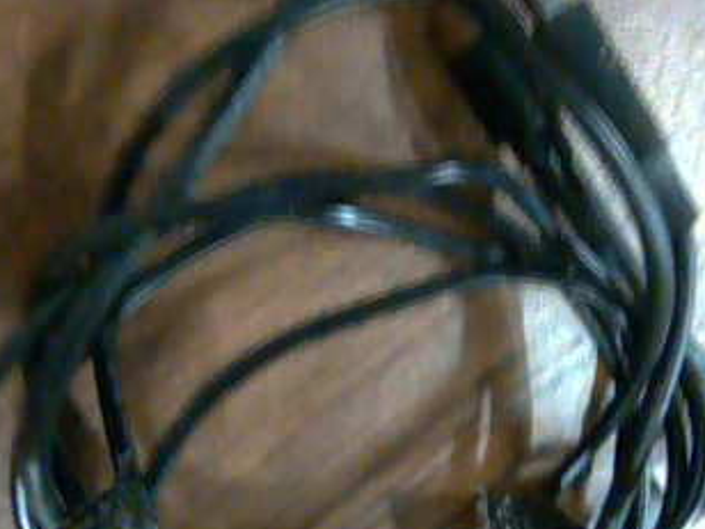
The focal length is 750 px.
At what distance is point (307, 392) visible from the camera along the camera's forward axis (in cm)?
12.2

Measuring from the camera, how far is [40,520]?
0.10 m

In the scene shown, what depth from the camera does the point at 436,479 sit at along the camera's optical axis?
13.5 centimetres

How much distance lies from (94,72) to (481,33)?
5.8cm

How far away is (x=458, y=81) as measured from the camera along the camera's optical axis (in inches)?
4.69

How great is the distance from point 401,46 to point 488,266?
3.9cm

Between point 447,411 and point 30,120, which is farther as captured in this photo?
point 447,411

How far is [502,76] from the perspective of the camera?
0.381ft

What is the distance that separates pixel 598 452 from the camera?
14.1 cm

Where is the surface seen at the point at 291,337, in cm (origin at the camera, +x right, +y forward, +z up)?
(-1.0, 11.8, -1.2)

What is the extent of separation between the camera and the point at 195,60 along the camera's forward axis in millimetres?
105

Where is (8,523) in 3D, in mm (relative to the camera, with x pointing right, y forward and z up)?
(-51, 109, -38)

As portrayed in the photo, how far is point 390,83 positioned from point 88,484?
77 millimetres

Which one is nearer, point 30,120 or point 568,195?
point 30,120

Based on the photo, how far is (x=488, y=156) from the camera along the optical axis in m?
0.12

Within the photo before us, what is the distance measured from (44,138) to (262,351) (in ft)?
0.15

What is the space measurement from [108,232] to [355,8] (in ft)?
0.16

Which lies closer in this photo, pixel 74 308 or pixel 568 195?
pixel 74 308

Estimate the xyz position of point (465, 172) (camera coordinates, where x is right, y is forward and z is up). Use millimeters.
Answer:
(18, 120, 15)

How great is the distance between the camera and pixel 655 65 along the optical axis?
13.3cm
